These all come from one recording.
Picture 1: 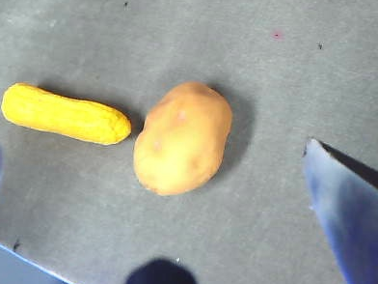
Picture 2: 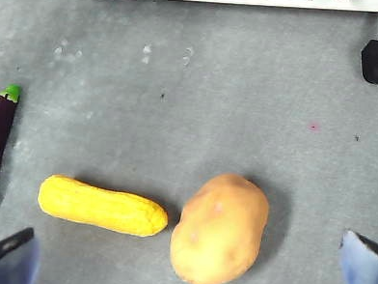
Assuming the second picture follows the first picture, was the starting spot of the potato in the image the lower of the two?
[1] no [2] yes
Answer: [1] no
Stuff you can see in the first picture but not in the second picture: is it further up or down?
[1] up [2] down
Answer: [2] down
